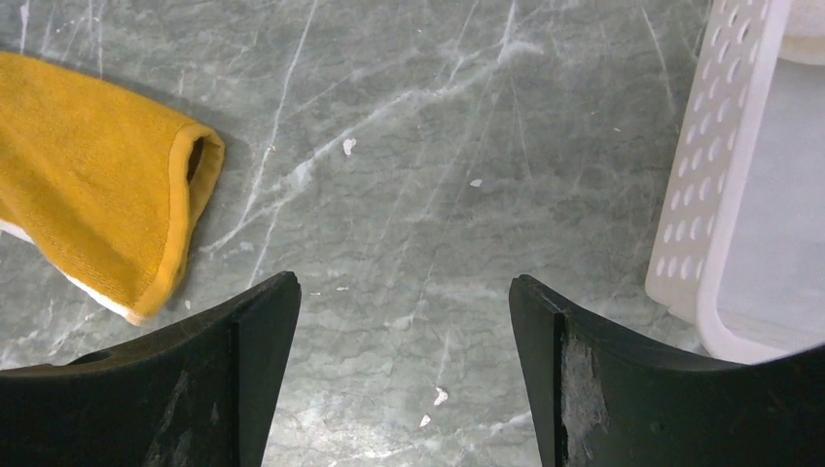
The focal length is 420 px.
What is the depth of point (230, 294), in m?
0.254
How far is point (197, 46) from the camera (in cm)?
26.9
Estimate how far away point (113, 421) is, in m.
0.060
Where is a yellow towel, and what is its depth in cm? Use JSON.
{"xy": [110, 161], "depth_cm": 26.5}
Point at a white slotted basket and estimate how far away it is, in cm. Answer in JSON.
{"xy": [737, 260], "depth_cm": 19.4}
